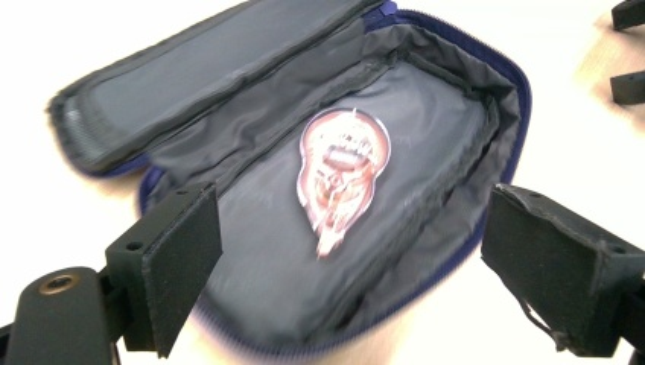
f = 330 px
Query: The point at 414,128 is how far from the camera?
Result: I'd estimate 8 inches.
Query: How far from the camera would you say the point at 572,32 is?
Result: It's 11 inches away.
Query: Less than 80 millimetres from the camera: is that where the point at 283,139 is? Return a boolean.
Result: False
